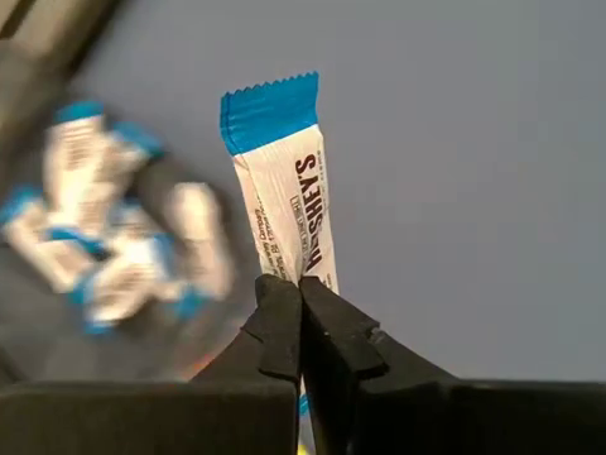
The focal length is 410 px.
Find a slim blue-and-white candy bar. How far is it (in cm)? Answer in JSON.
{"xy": [268, 124], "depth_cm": 8.6}
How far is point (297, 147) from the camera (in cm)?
9.3
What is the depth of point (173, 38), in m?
0.28
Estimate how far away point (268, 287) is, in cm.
9.8
